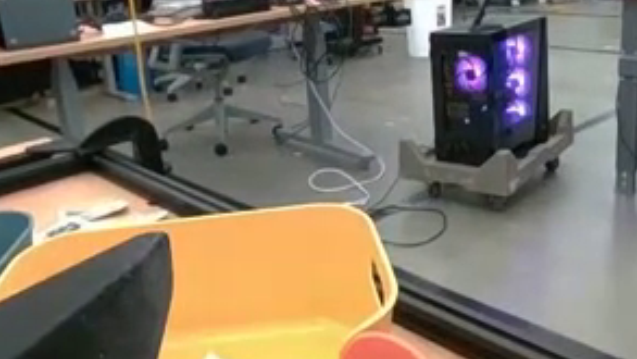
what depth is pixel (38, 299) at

~8.1 centimetres

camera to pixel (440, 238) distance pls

~251.6 centimetres

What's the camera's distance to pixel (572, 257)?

~226.5 centimetres

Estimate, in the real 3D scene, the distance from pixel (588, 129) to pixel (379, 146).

~102.2 centimetres

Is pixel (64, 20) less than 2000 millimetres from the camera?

nope

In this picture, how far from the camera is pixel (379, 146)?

~339.3 centimetres

